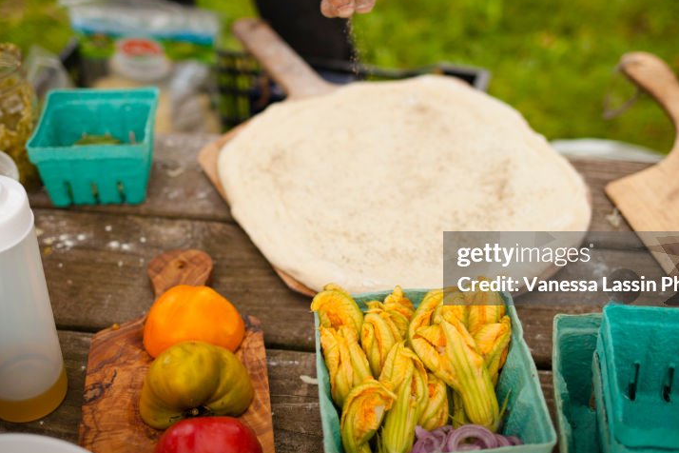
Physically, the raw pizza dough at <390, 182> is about 30 centimeters in length.
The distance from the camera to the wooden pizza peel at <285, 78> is 106 centimeters.
